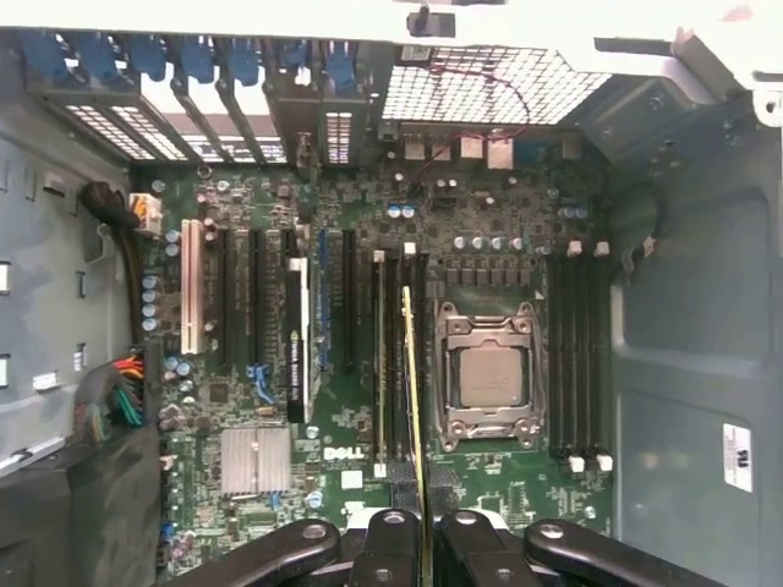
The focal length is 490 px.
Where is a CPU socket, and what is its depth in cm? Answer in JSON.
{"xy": [487, 396], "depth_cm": 33.0}
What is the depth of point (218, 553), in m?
0.32
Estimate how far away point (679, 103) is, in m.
0.22
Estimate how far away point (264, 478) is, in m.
0.31
